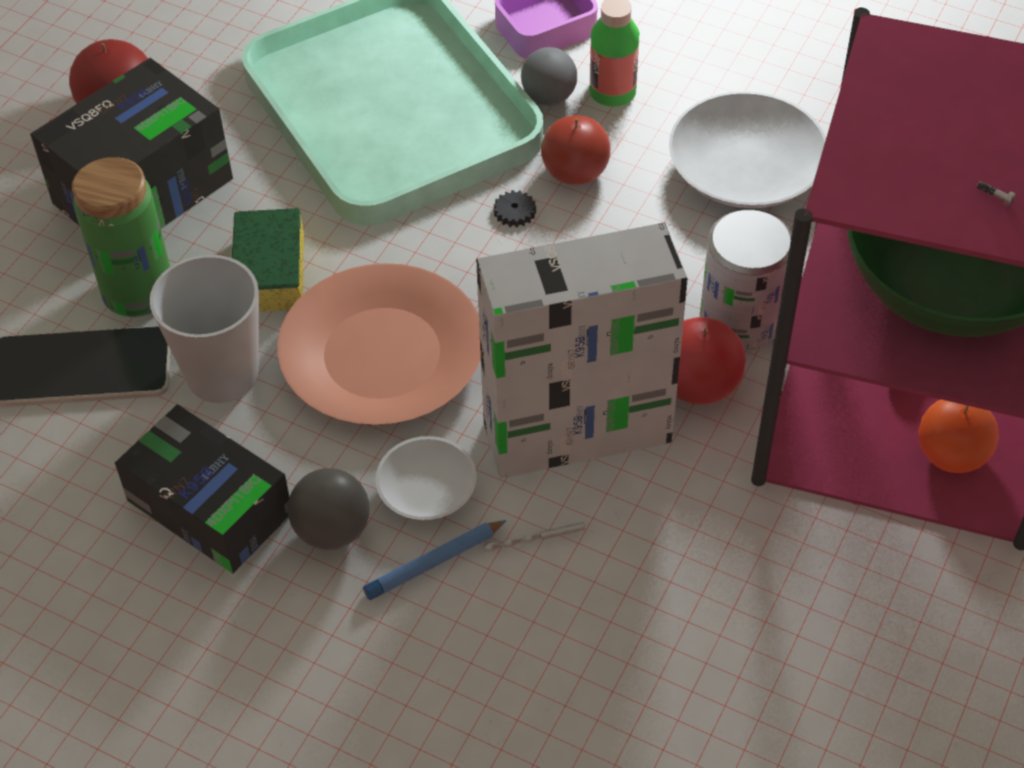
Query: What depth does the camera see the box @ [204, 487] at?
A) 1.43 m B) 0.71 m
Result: A) 1.43 m
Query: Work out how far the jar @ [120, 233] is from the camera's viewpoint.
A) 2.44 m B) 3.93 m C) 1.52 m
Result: C) 1.52 m
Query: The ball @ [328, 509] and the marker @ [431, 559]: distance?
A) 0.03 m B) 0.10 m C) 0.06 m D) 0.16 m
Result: B) 0.10 m
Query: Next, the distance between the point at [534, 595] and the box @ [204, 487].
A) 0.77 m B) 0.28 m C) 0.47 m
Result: B) 0.28 m
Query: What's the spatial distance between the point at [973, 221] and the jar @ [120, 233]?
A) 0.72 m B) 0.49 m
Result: A) 0.72 m
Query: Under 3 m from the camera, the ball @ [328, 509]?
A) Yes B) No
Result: A) Yes
